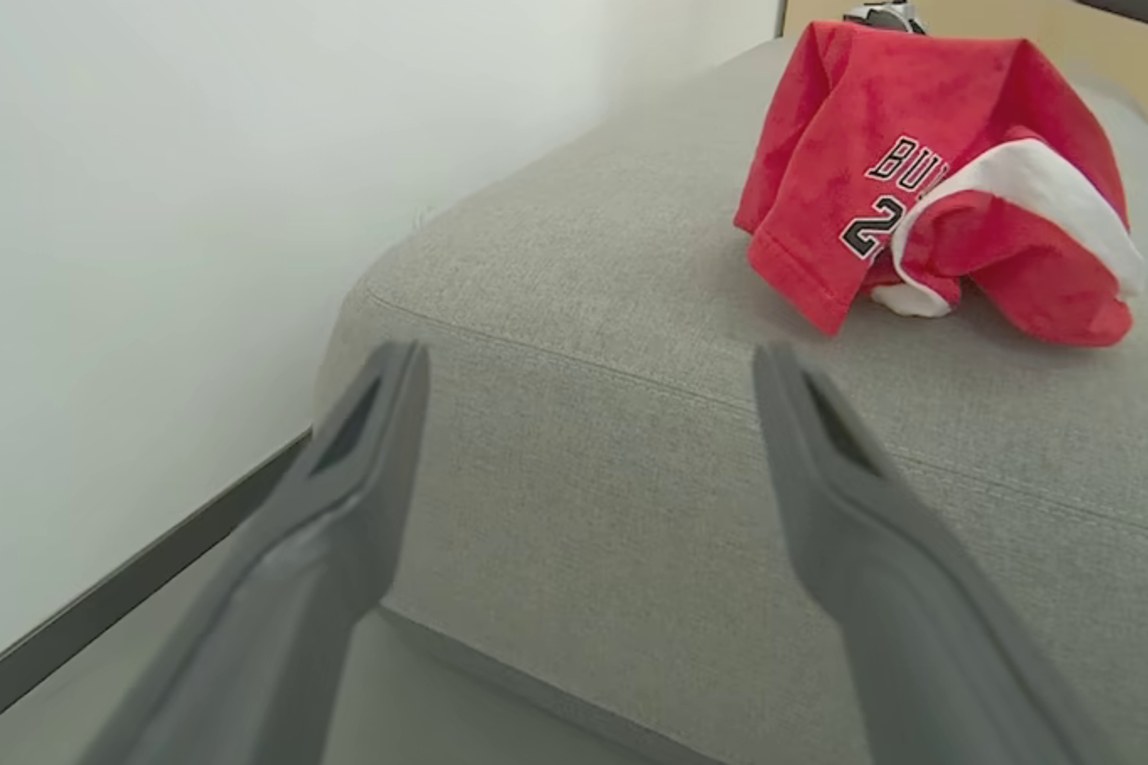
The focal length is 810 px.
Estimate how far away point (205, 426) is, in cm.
69.7
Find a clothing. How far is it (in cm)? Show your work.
Location: (901, 105)
Edges: (935, 314), (947, 39)
Apparent size = √((947 - 935)² + (314 - 39)²) = 275 px
Physical size ≈ 14.1 cm
Distance = focal length × physical size / apparent size = 810 × 14.1 / 275 = 41.5 cm
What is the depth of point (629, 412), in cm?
43.9
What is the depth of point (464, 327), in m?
0.491
